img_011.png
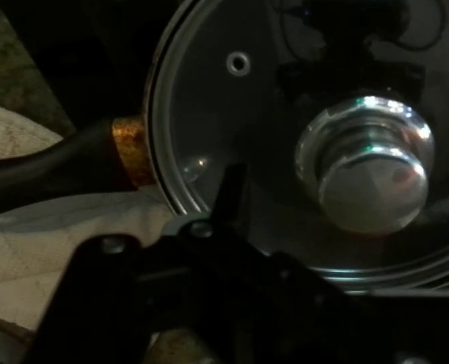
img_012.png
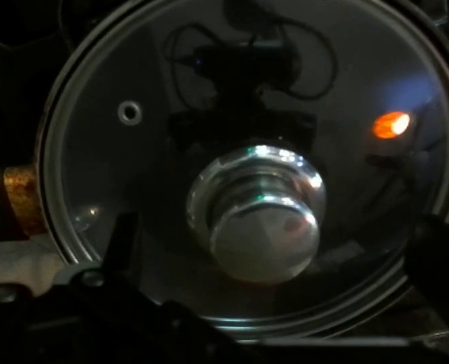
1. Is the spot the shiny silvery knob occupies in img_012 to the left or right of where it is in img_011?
left
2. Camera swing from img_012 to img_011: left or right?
left
